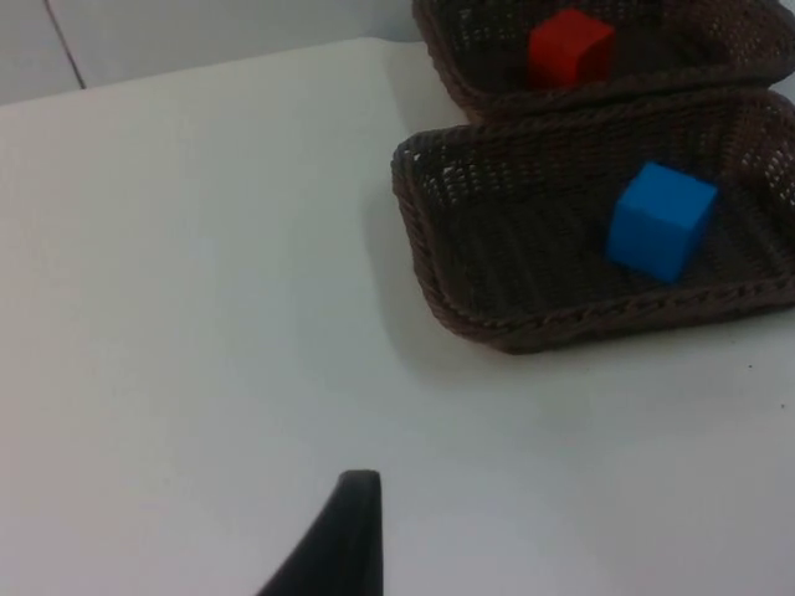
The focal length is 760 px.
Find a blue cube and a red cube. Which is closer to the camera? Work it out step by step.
Blue cube: at (661, 216), depth ≈ 48.2 cm
Red cube: at (573, 44), depth ≈ 60.2 cm
Compare the depths: 48.2 < 60.2
Closer: blue cube
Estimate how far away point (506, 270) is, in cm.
52.5
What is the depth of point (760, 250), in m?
0.53
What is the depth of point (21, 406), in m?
0.48
